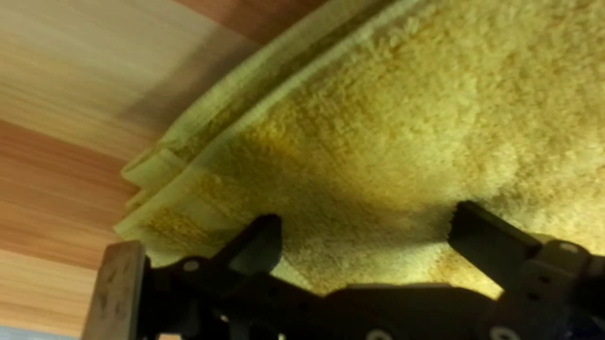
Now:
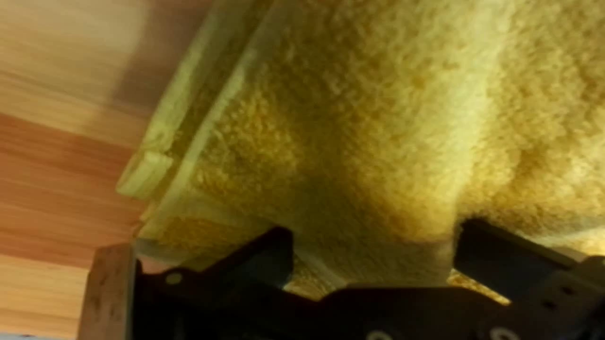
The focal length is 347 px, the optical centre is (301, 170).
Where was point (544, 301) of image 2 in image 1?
on the gripper
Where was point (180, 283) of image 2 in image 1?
on the gripper
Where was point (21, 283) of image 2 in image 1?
out of view
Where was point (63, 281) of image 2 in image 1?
[13, 267]
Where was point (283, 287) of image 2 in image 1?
on the gripper
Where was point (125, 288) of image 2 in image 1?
on the gripper
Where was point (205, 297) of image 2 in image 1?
on the gripper
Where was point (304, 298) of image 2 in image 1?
on the gripper
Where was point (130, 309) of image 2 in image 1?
on the gripper
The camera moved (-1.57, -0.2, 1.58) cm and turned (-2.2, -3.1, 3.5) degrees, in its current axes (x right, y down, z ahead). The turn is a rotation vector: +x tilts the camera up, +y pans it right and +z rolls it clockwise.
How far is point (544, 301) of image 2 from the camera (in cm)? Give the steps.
Same point in image 1: it moves with the camera, so can't triangulate
Depth by eye ≈ 8.2 cm
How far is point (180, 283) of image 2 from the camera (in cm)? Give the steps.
Same point in image 1: it moves with the camera, so can't triangulate
Depth by eye ≈ 9.6 cm
